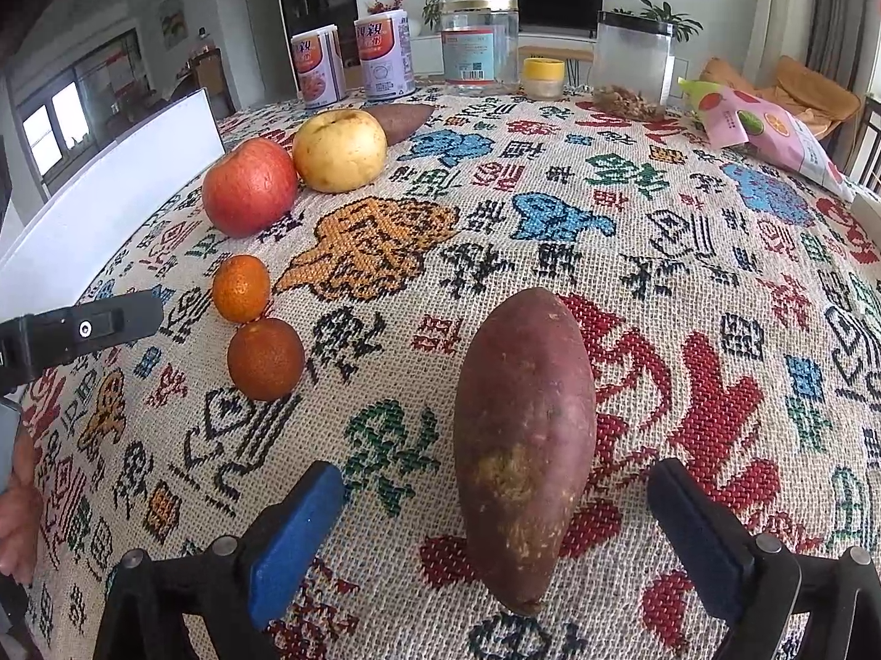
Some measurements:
Which side of the reddish-brown sweet potato, right or left from the camera's view, is farther from the darker orange @ column 266, row 358 for a hand to reach in?
right
Measuring how far the brighter orange @ column 241, row 289 is from the reddish-brown sweet potato, with the tape's end hooked on the reddish-brown sweet potato, which way does the tape run across the photo: right or left?
left
To grab the brighter orange @ column 241, row 289, should the gripper move toward the right or left side of the image?
left
